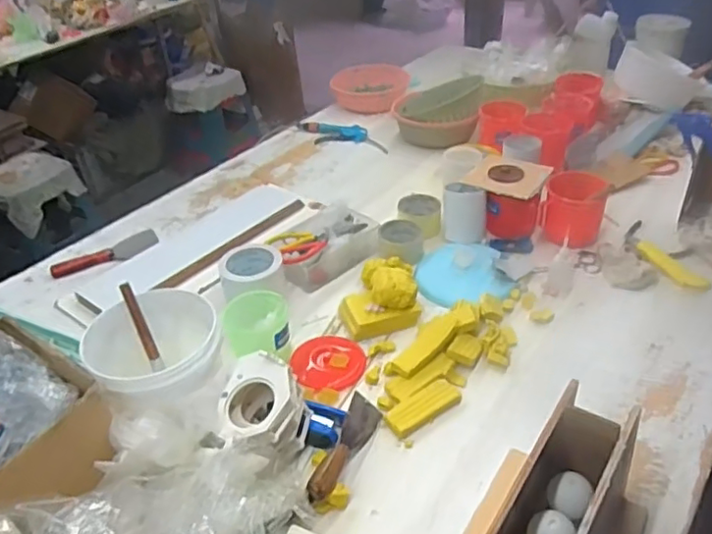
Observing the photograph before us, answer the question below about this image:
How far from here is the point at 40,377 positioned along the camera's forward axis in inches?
27.99

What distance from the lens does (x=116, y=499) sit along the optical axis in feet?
2.168

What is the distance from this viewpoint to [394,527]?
76.4 centimetres

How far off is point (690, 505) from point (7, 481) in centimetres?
78.8

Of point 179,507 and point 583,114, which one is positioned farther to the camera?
point 583,114

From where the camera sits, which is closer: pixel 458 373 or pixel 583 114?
pixel 458 373

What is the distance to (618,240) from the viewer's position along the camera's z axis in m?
1.203

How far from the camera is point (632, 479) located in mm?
797

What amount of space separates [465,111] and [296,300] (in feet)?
2.334

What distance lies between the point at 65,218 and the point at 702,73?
2.376 meters

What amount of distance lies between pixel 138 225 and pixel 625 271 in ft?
3.250

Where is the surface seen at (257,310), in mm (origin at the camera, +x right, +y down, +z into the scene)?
(-157, 70, 996)

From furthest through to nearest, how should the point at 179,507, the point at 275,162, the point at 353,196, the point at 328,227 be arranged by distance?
the point at 275,162 → the point at 353,196 → the point at 328,227 → the point at 179,507

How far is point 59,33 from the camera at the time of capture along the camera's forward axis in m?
2.533

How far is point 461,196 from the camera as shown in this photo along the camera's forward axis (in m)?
1.225

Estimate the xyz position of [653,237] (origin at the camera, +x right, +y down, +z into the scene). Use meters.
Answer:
(0.601, -0.060, 1.231)

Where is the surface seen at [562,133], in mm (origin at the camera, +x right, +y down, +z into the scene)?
(469, -305, 1394)

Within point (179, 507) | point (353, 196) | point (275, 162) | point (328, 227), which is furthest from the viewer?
point (275, 162)

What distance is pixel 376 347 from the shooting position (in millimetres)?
1013

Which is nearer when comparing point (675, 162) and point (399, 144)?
point (675, 162)

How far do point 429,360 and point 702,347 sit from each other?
0.433 meters

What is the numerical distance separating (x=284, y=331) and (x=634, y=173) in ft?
2.976

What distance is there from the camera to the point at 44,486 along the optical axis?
2.274 feet
